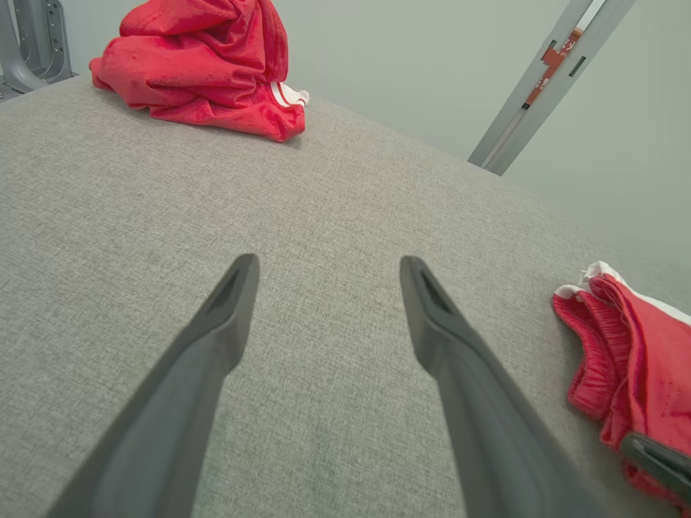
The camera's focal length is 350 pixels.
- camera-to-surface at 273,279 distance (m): 0.206
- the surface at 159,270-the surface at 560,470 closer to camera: surface at 560,470
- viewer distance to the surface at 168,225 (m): 0.207
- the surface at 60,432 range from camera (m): 0.134
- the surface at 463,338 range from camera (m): 0.075
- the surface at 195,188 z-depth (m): 0.234
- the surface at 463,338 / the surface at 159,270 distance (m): 0.169
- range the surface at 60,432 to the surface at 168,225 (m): 0.118
